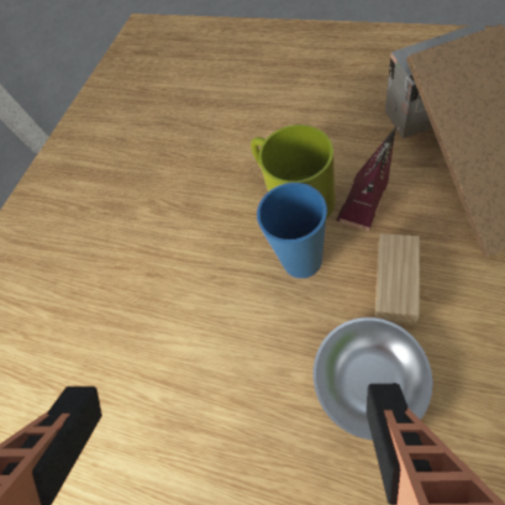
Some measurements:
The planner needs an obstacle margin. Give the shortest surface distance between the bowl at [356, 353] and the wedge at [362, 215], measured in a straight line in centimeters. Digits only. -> 11.9
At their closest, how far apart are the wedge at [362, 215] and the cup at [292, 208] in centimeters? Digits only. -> 4.4
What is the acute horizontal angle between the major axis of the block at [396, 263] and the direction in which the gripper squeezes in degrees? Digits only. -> 81
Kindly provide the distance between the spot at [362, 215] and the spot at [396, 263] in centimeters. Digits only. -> 7.3
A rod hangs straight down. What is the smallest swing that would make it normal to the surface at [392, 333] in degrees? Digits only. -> 50
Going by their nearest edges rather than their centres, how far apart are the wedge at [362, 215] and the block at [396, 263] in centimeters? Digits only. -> 2.5
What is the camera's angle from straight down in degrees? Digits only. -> 29
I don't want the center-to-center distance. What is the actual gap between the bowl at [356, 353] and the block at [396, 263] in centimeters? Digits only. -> 0.4
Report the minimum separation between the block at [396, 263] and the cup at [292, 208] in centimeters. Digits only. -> 6.2
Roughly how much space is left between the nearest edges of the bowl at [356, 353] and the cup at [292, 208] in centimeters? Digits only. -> 7.2
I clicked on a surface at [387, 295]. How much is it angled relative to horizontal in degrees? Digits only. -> 0
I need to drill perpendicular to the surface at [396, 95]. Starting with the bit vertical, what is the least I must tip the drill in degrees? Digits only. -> 90
